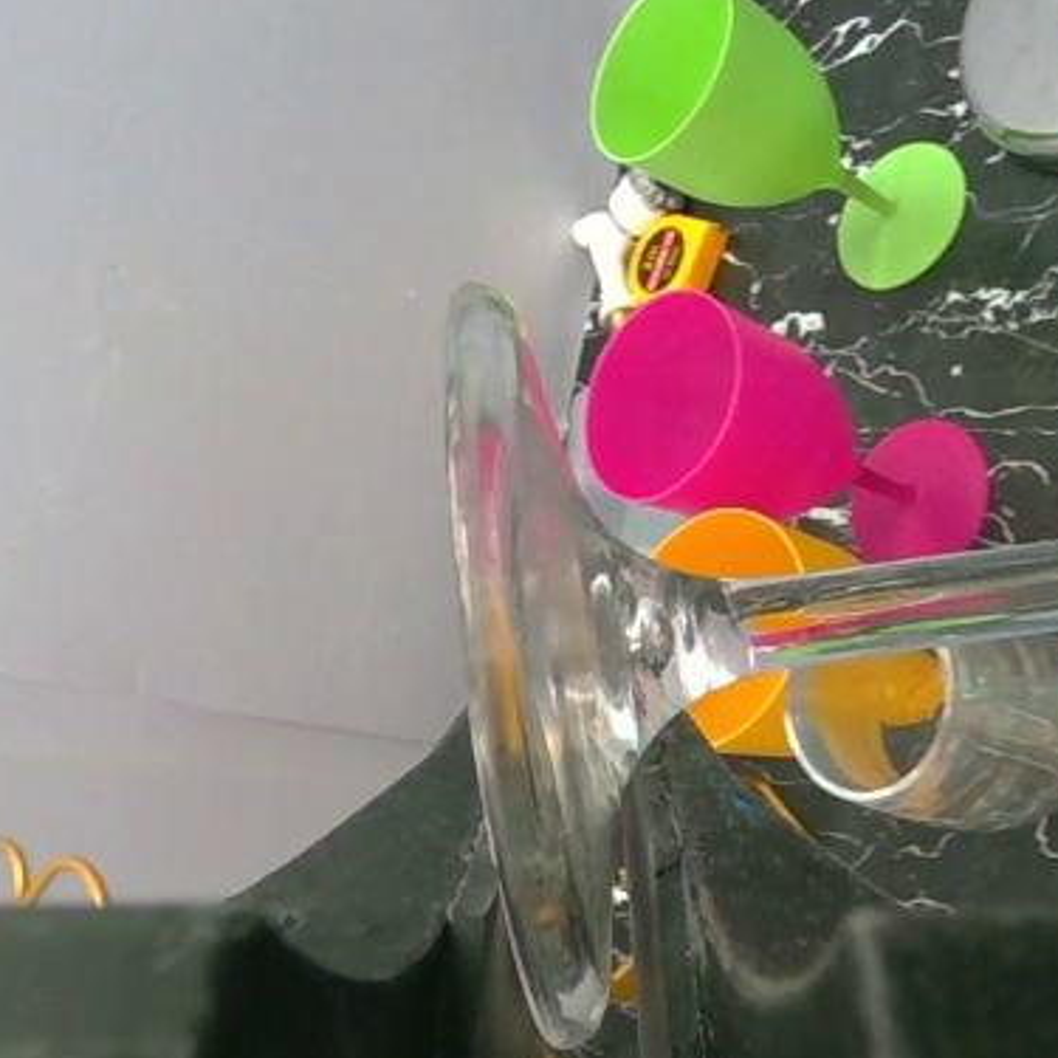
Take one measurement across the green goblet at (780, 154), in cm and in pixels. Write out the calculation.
True size ~ 18.5 cm
Edges: (618, 28), (928, 269)
Size in pixels = sqrt((928 - 618)**2 + (269 - 28)**2) = 393 px
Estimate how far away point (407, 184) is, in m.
0.710
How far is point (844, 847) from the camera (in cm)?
55.2
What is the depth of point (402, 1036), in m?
0.045
